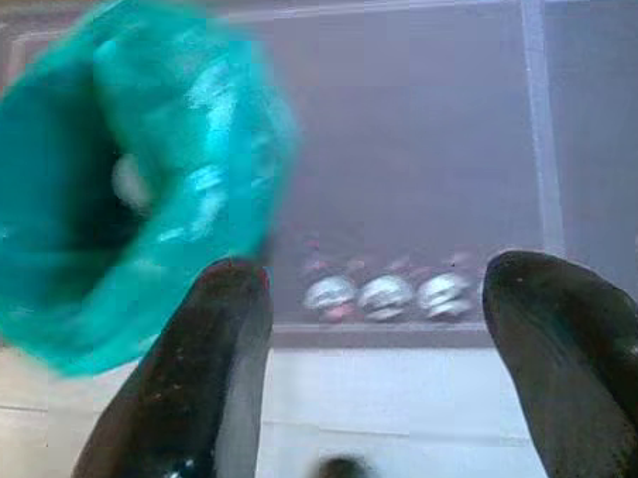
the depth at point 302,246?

65.8 centimeters

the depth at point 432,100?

65.3 centimeters

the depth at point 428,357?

62.3 centimeters

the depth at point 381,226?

64.5 centimeters

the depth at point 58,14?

80.3 centimeters

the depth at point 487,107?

64.2 centimeters

